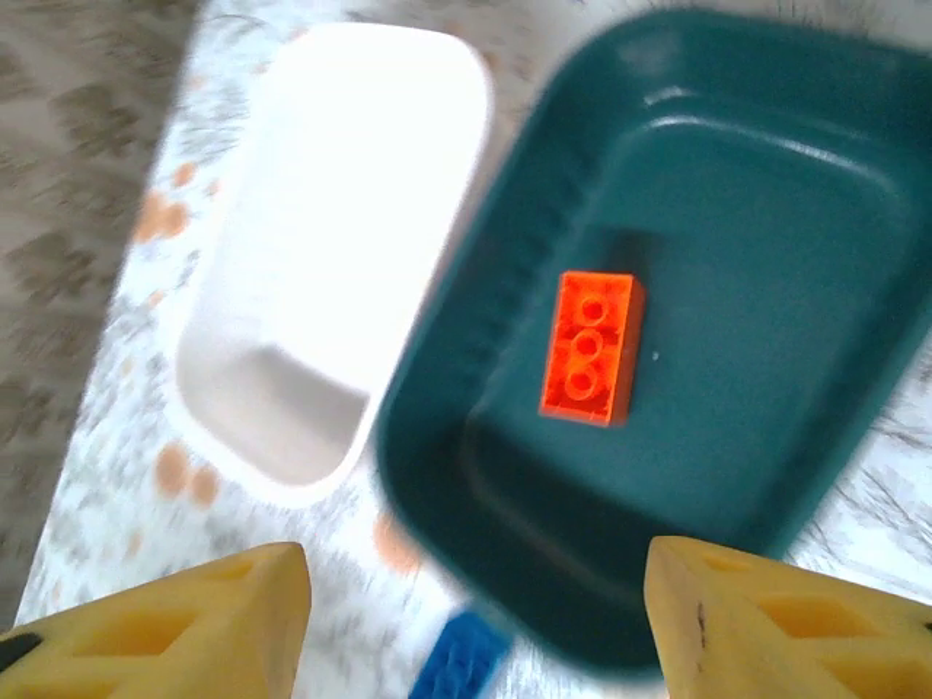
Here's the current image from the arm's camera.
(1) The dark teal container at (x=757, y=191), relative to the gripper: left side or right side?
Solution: right
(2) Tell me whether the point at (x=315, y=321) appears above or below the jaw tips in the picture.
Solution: above
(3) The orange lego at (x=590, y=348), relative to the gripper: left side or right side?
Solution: right
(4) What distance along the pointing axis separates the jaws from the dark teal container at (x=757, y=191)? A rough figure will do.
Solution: approximately 19 centimetres
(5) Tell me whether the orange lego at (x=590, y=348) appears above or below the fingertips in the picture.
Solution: above
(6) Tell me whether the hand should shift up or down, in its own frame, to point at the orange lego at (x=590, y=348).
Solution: down
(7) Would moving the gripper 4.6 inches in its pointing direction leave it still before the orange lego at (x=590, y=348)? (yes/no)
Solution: yes
